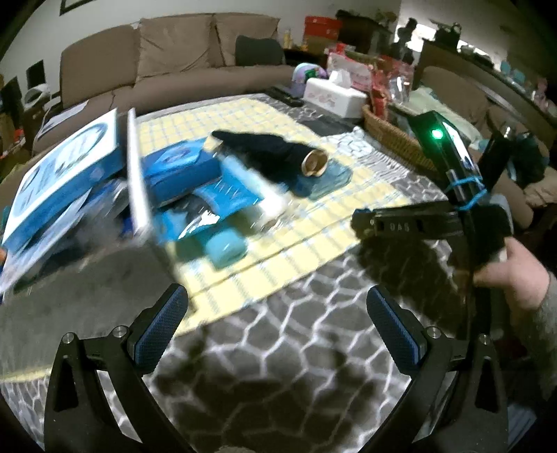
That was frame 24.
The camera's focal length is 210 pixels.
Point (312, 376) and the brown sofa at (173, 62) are 163.1 centimeters apart.
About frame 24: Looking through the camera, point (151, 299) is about 12.2 centimeters away.
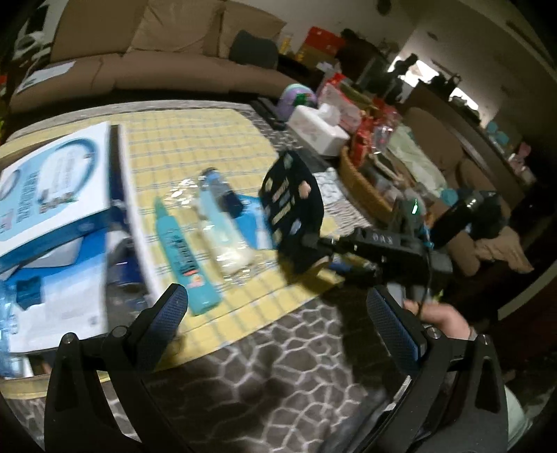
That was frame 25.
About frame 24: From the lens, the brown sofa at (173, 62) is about 99.7 centimeters away.
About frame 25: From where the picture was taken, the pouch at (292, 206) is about 29.2 centimeters away.
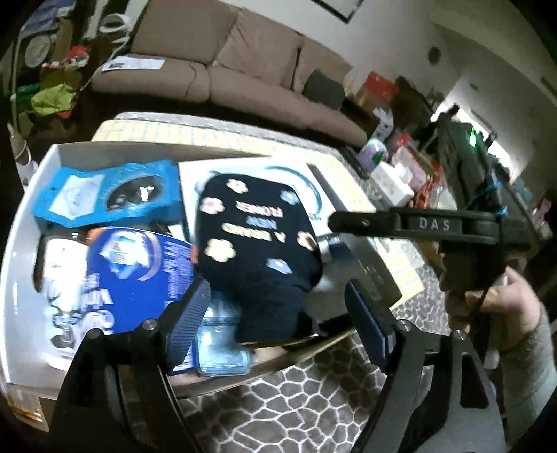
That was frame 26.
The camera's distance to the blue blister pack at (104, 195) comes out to 15.8 centimeters.
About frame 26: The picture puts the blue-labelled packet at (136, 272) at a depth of 11.0 centimeters.
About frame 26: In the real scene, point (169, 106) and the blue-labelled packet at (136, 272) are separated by 99.0 centimeters, point to point.
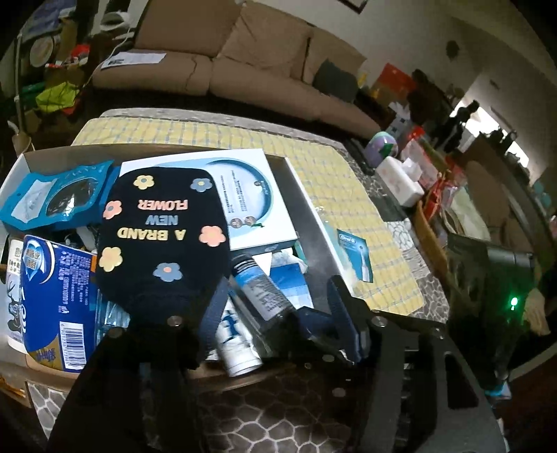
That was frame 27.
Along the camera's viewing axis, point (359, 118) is 127.5 centimeters out.
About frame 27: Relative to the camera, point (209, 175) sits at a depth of 21.0 centimeters.
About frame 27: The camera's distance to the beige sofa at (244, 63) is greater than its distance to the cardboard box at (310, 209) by 83.3 centimeters.
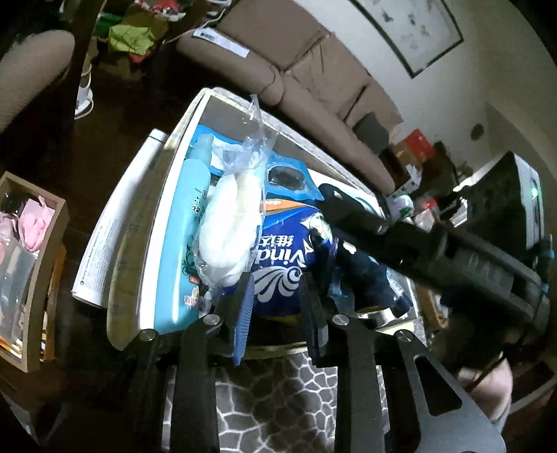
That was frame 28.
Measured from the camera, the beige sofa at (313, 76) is 123.8 centimeters away.
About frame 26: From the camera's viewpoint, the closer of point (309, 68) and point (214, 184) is point (214, 184).
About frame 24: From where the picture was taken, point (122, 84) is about 90.8 centimeters away.
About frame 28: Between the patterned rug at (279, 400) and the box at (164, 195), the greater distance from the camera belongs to the patterned rug.
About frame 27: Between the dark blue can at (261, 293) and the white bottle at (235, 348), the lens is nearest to the white bottle.
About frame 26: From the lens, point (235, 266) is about 15.9 centimeters away.
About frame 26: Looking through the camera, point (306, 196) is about 27.4 centimeters away.
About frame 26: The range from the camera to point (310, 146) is 71.5 centimeters.
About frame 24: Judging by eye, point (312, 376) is 14.1 centimeters from the camera.
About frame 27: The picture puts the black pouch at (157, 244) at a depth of 14.5 centimeters.
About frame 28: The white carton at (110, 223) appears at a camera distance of 26.5 centimeters.
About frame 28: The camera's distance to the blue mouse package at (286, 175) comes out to 24.7 centimeters.
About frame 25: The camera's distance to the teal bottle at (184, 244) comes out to 23.9 centimeters.
